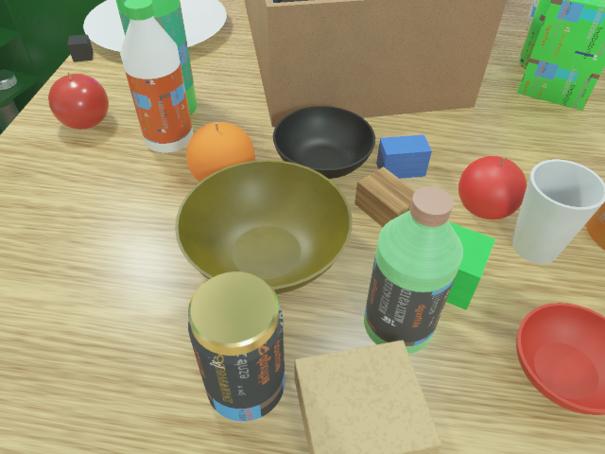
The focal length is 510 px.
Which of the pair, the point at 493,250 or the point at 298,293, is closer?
the point at 298,293

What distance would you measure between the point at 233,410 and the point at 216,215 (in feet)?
0.74

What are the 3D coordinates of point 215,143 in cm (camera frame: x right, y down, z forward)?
(-9.9, -9.4, 57.8)

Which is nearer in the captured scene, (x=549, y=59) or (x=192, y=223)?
(x=192, y=223)

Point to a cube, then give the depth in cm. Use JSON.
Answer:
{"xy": [80, 47], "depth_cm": 81.3}

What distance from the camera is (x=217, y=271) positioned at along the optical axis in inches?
20.75

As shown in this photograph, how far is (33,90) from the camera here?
1.88m

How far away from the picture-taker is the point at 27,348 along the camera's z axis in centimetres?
48.5

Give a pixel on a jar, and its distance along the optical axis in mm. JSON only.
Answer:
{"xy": [238, 344], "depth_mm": 347}

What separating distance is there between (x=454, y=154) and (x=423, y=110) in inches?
3.88

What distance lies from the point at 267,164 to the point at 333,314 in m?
0.19

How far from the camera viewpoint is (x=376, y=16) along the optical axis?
62.4 cm

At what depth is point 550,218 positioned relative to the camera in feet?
1.64

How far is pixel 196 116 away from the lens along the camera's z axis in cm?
73.2

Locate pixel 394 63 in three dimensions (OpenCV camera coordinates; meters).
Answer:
(0.122, -0.215, 0.677)

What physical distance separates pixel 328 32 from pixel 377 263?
0.34 meters

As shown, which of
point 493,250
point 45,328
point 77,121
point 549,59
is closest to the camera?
point 45,328

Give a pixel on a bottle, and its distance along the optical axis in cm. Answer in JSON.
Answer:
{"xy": [155, 80], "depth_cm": 60.0}

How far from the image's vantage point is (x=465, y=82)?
0.72 m

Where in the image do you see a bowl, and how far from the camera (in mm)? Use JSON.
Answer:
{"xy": [565, 356], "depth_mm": 480}

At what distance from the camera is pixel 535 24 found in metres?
0.78
